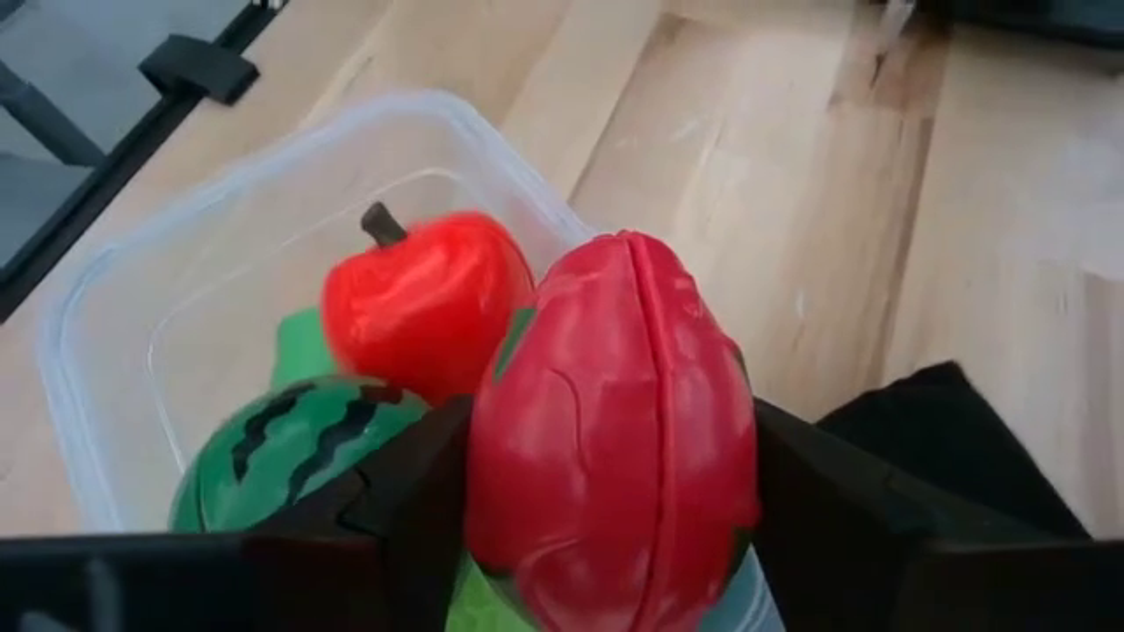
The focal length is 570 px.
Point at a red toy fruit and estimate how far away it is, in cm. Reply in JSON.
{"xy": [615, 509], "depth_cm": 7.5}
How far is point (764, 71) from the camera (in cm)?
26.8
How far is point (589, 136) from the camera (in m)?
0.258
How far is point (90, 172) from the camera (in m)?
0.269
